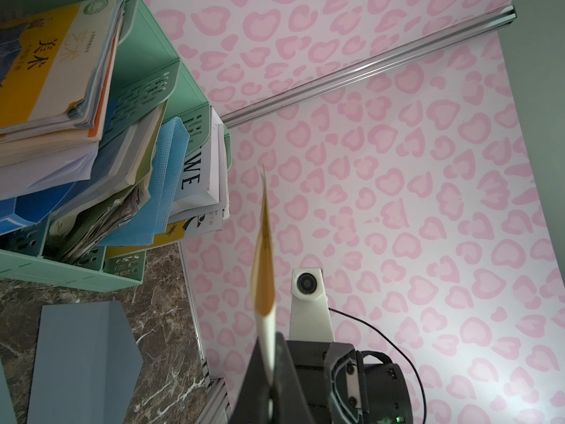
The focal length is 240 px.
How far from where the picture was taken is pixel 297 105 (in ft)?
2.28

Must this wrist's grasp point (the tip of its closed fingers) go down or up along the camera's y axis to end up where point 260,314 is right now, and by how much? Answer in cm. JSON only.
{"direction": "up", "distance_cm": 2.1}

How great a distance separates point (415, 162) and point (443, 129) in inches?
3.96

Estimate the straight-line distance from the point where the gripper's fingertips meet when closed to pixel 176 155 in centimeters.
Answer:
27.7

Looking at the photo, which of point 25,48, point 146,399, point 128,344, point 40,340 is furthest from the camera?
point 128,344

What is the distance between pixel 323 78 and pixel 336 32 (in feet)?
0.45

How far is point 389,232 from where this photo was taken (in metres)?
0.67

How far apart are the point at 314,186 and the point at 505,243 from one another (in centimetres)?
49.2

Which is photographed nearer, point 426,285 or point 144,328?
point 144,328

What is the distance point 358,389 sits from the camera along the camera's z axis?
7.65 inches

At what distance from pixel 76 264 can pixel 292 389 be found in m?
0.45

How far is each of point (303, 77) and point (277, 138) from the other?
0.17 metres

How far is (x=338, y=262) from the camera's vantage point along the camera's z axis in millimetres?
694

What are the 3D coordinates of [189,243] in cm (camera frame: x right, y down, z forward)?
(-31.2, 9.7, 77.3)

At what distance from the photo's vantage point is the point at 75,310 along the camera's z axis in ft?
1.23

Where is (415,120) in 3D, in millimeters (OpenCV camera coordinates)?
(348, -226, 640)

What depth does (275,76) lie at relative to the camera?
1.951 ft

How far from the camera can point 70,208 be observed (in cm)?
28.3

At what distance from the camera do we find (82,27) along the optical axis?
0.24 meters

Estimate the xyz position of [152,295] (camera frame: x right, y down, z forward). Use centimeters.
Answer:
(-30.5, 18.4, 54.1)

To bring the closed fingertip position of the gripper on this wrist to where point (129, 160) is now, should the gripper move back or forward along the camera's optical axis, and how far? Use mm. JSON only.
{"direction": "forward", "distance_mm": 170}

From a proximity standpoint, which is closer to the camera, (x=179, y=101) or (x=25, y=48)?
(x=25, y=48)

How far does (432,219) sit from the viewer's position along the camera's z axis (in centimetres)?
64.6

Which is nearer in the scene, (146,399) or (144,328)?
(146,399)

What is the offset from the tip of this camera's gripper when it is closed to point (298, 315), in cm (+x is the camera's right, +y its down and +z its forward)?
(2.1, 5.3, 15.8)

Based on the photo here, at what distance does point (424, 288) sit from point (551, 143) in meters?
0.41

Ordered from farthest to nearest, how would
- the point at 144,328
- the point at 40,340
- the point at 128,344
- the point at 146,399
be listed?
the point at 144,328 > the point at 128,344 > the point at 40,340 > the point at 146,399
